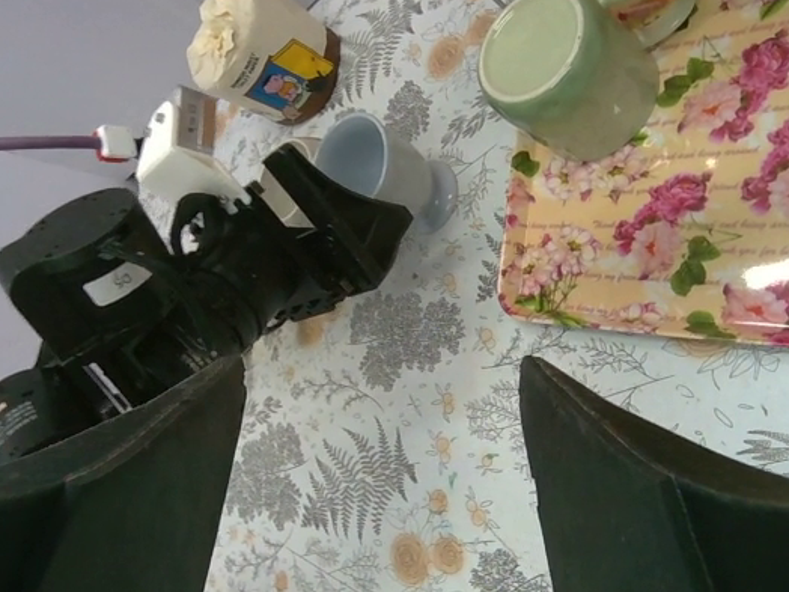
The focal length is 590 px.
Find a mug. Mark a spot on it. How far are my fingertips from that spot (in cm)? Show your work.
Where the fingertips would meet: at (380, 373), depth: about 14.9 cm
Mug: at (571, 76), depth: about 32.8 cm
Forward = object depth - fingertip depth = 32.8 - 14.9 = 17.9 cm
Right of the fingertips: about 10.5 cm
Down from the fingertips: about -14.2 cm
Straight-line distance = sqrt(forward^2 + right^2 + down^2) = sqrt(17.9^2 + 10.5^2 + (-14.2)^2) = 25.1 cm
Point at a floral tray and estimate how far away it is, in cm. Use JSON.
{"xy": [721, 226], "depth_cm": 34.3}
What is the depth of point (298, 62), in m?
0.58
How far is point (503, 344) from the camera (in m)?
0.44
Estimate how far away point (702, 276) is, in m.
0.35
